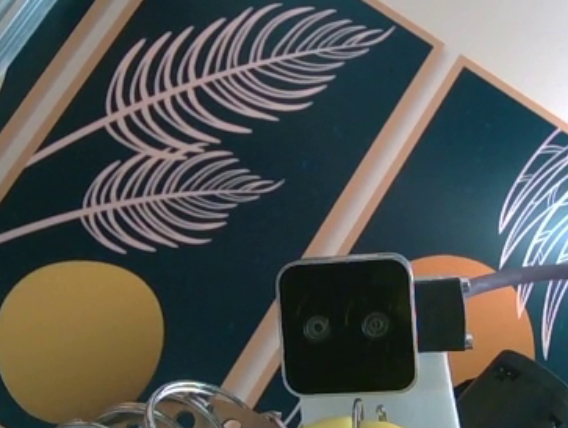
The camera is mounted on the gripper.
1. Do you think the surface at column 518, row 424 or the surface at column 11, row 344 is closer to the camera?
the surface at column 518, row 424
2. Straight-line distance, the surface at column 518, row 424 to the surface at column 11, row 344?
approx. 590 millimetres
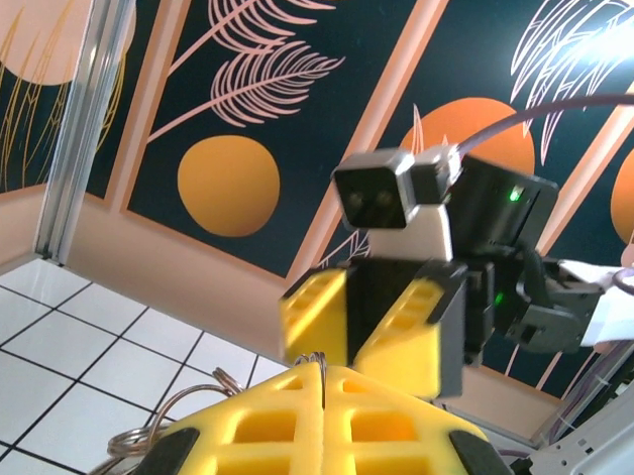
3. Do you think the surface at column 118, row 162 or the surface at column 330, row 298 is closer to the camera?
the surface at column 330, row 298
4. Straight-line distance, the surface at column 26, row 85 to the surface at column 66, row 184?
approx. 188 millimetres
